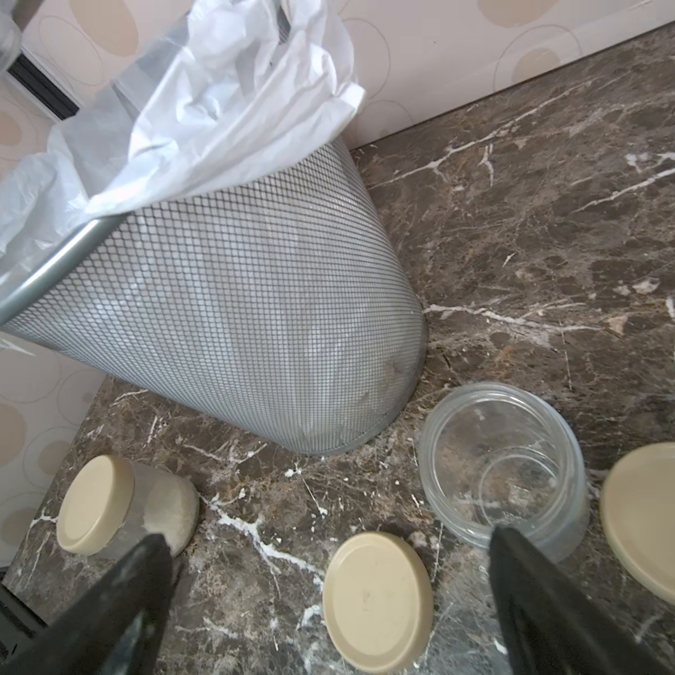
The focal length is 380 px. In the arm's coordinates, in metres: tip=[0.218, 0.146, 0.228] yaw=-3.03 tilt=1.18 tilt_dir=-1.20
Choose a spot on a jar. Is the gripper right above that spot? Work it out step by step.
Jar: pixel (124, 502)
Spot straight below the gripper: (512, 605)
Error right in the image ≈ -0.302 m
Error up in the image ≈ 0.075 m
Image right, in the arm's axes = (cos(yaw), sin(yaw)) = (cos(-3.03), sin(-3.03)) = (-0.994, -0.111)
Image up, in the arm's axes = (-sin(yaw), cos(yaw)) = (0.111, -0.994)
Move = error right × image right + error up × image up = -0.302 × (-0.994, -0.111) + 0.075 × (0.111, -0.994) = (0.309, -0.041) m
Target = tip + move = (0.218, 0.146) + (0.309, -0.041) = (0.527, 0.105) m
Distance to move = √(0.309² + (-0.041)²) = 0.312 m
Lined up (within 0.02 m)? 0.312 ≥ 0.02, so no
